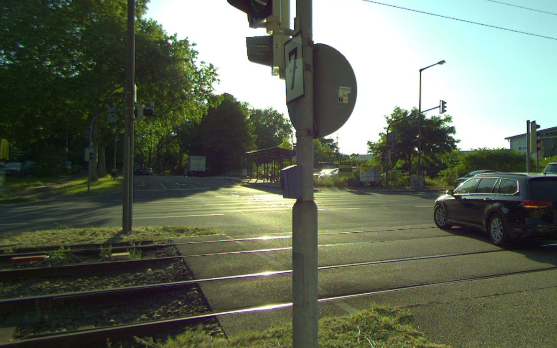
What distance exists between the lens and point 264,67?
2738 mm

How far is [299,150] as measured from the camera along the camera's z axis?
255cm

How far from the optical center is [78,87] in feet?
104

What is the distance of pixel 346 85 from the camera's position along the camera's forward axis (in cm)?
257

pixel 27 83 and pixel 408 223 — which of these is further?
pixel 27 83

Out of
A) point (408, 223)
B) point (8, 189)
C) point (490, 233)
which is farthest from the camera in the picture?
point (8, 189)

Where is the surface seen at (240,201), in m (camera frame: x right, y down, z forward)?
(-1.75, 1.22, 19.64)

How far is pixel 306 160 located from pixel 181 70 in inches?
1410

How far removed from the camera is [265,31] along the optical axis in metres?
2.61

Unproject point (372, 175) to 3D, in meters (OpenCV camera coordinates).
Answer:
(8.15, 0.15, 34.83)

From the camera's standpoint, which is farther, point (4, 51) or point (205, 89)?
point (205, 89)

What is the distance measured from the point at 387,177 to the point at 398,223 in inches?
1028

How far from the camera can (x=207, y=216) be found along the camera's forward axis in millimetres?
13739

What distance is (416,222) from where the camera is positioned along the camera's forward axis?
36.8 feet

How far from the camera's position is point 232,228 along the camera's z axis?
10.6 m

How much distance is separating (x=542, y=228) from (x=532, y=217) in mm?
275

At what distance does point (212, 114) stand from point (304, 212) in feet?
187

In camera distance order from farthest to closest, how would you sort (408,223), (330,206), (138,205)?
1. (138,205)
2. (330,206)
3. (408,223)

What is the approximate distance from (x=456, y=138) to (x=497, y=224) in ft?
97.7

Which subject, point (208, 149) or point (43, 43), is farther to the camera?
point (208, 149)

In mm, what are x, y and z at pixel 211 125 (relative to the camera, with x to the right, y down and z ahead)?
(-10927, -7867, 69728)

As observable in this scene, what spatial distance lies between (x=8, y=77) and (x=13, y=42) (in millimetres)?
2596

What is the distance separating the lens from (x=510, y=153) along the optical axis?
39.7m
